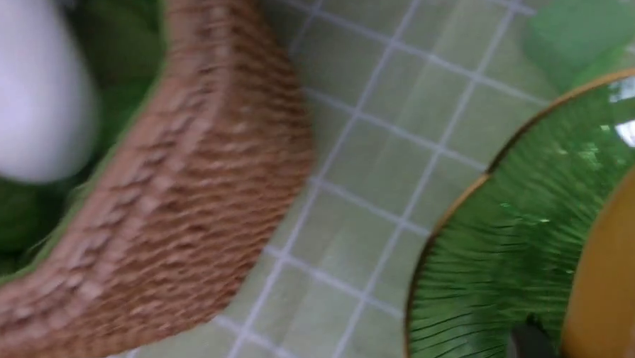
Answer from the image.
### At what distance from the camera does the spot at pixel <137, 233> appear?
229 mm.

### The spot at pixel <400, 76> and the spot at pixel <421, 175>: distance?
57 mm.

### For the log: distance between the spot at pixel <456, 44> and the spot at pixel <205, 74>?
163 mm.

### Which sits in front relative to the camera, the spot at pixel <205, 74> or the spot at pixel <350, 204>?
The spot at pixel <205, 74>.

